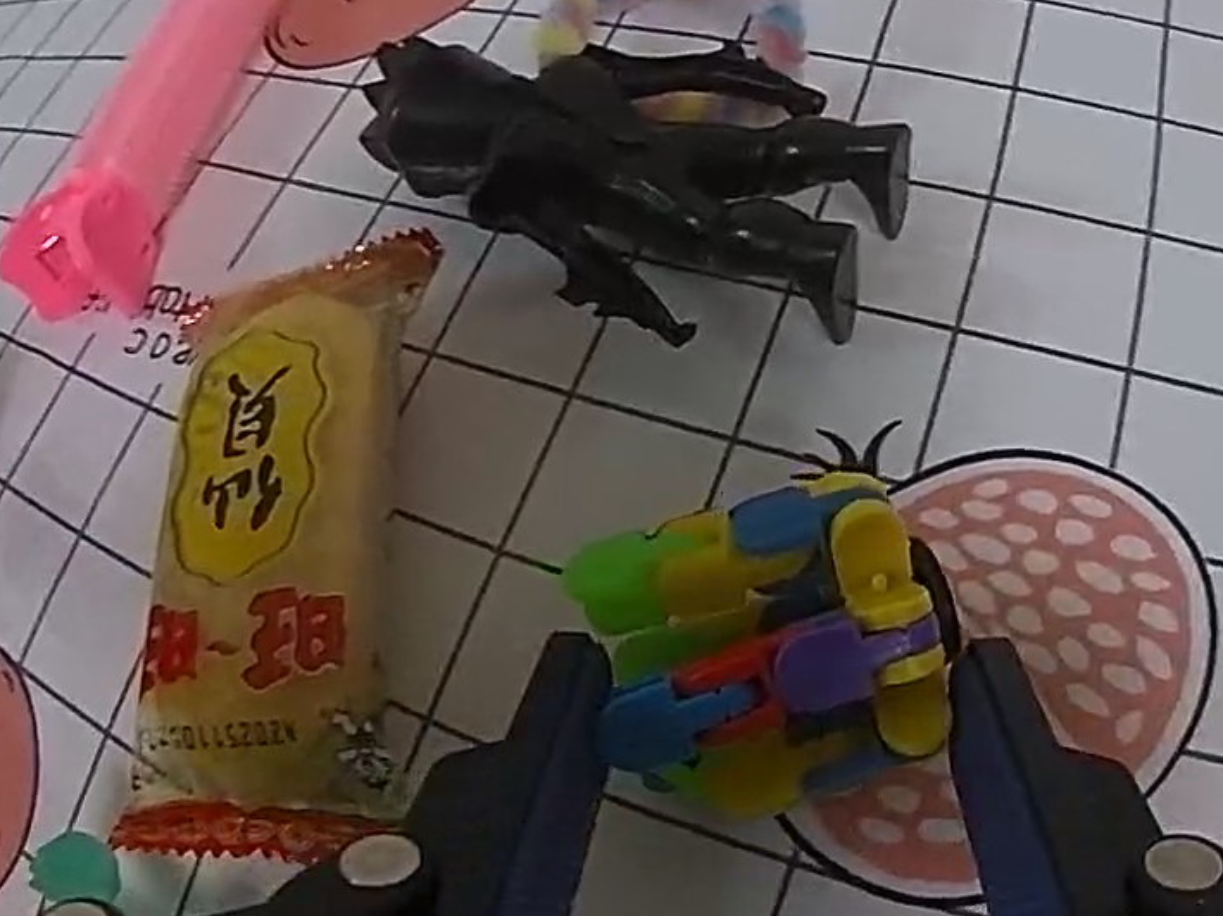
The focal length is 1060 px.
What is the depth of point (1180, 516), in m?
0.152
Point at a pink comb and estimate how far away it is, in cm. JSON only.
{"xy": [92, 237], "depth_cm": 18.4}
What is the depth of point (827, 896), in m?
0.131
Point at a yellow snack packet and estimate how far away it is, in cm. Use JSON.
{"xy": [264, 665], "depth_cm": 12.9}
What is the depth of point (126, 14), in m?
0.266
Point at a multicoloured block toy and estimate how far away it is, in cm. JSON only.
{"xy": [782, 633], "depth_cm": 11.4}
